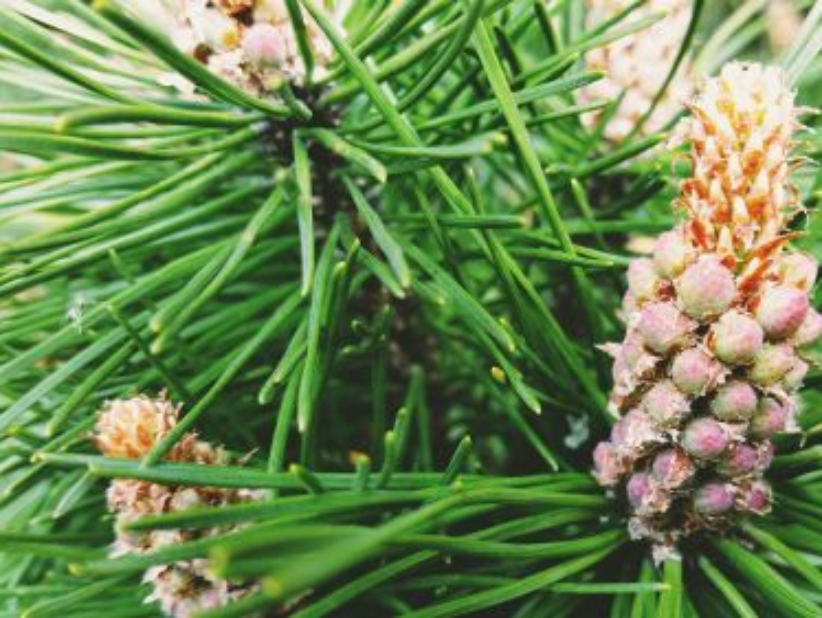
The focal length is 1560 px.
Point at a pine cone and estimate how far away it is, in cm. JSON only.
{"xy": [713, 324], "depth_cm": 16.4}
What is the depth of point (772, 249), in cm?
16.5
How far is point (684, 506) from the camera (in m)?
0.176
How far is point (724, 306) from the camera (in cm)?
16.2
